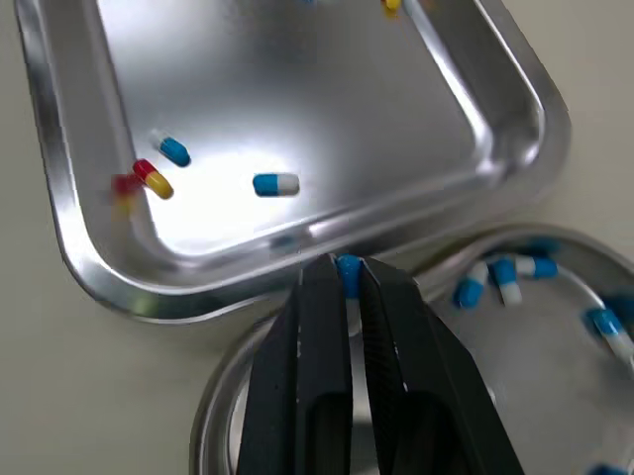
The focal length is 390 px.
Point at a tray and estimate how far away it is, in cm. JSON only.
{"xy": [419, 123], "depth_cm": 19.3}
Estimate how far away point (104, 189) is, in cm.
15.5
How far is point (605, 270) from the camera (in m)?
0.152
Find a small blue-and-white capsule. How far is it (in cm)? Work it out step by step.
Pixel: (267, 183)
Opposite edges: (254, 185), (298, 185)
Size in the image = 298 − 254 = 44 px
Actual size ≈ 2.0 cm
Depth = focal length × actual size ÷ size in the image = 390 × 2.0 ÷ 44 = 17.7 cm
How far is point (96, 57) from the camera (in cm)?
18.3
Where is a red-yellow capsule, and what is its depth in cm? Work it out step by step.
Pixel: (144, 168)
Opposite edges: (136, 161), (171, 196)
Size in the image = √((171 − 136)² + (196 − 161)²) = 49 px
Actual size ≈ 2.1 cm
Depth = focal length × actual size ÷ size in the image = 390 × 2.1 ÷ 49 = 16.7 cm
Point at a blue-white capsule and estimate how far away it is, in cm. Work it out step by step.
Pixel: (538, 267)
Opposite edges: (515, 265), (558, 270)
Size in the image = √((558 − 515)² + (270 − 265)²) = 43 px
Actual size ≈ 1.8 cm
Depth = focal length × actual size ÷ size in the image = 390 × 1.8 ÷ 43 = 16.3 cm
